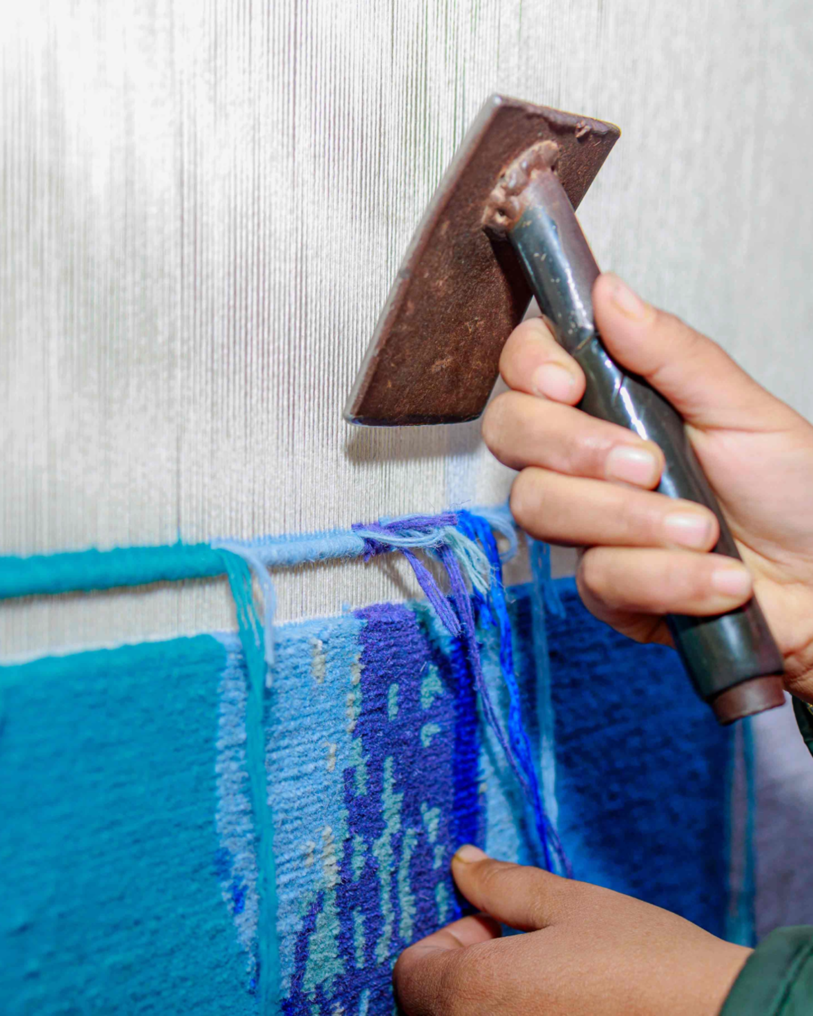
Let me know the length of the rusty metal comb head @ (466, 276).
About 107 millimetres
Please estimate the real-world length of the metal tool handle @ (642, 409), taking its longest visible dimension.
About 161 millimetres
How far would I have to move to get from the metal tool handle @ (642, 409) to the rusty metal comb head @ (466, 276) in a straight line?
About 69 millimetres
